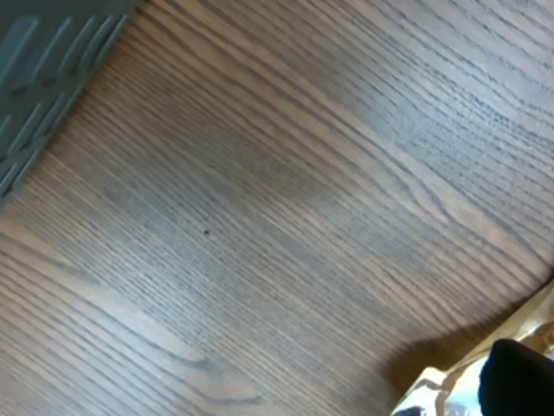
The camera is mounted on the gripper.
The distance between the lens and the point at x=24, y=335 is thirty-one centimetres.
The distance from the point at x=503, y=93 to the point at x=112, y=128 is twenty centimetres.
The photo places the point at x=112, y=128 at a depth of twenty-seven centimetres.
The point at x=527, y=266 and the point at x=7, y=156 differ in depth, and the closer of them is the point at x=7, y=156.
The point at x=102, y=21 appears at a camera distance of nineteen centimetres.
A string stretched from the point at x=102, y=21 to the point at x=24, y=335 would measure twenty-two centimetres.
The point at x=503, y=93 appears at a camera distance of twenty-five centimetres.
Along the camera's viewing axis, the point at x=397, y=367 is thirty centimetres out.
